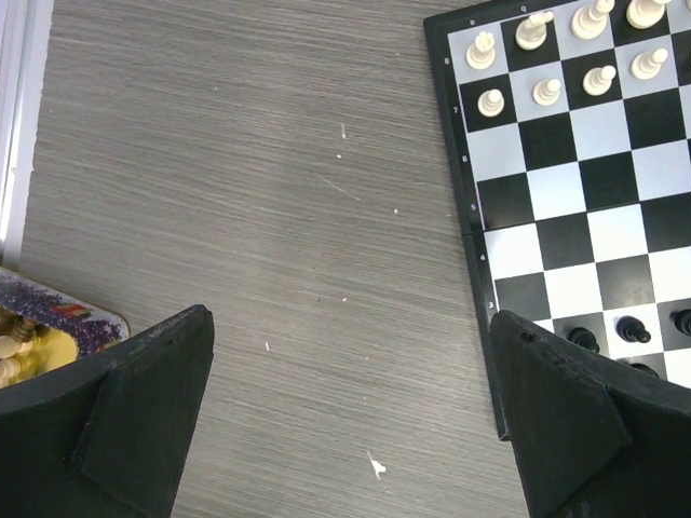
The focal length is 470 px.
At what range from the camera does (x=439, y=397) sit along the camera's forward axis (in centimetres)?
33.0

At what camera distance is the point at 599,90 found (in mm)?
278

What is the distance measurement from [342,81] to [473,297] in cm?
17.5

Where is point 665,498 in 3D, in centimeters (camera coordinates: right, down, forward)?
(4.6, 3.4, 6.4)

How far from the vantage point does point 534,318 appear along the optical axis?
0.978 feet

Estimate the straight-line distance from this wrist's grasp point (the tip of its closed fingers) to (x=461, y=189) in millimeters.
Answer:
182

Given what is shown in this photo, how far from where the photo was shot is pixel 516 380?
12.3cm

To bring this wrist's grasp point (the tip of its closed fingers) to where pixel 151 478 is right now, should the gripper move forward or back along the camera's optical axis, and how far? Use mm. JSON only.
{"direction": "back", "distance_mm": 43}

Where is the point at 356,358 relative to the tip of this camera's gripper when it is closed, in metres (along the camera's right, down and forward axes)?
(0.007, 0.054, 0.190)

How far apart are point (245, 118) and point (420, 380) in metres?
0.227

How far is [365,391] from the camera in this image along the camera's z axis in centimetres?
34.0

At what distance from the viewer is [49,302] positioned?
351 mm

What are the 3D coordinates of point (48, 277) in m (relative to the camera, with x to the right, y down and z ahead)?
(-0.240, 0.015, 0.380)

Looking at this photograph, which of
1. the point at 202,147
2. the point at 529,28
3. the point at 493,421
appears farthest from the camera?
the point at 202,147

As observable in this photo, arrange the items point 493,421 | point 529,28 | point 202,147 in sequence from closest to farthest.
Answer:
point 529,28 → point 493,421 → point 202,147

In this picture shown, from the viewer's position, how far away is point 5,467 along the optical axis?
63mm

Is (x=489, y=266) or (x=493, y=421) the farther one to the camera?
(x=493, y=421)

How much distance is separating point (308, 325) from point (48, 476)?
27.4 cm

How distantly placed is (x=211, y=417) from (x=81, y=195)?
0.658 feet

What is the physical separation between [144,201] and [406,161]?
20.1 cm

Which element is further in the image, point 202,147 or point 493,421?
point 202,147

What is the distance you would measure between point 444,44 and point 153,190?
0.766 ft

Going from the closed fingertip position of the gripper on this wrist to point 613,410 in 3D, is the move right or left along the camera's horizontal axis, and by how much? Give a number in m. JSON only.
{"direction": "right", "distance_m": 0.044}

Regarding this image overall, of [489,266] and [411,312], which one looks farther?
[411,312]

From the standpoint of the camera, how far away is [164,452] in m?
0.113

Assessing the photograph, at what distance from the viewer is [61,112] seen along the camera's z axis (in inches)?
14.43

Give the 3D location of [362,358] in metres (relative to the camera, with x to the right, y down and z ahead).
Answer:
(0.012, 0.072, 0.338)
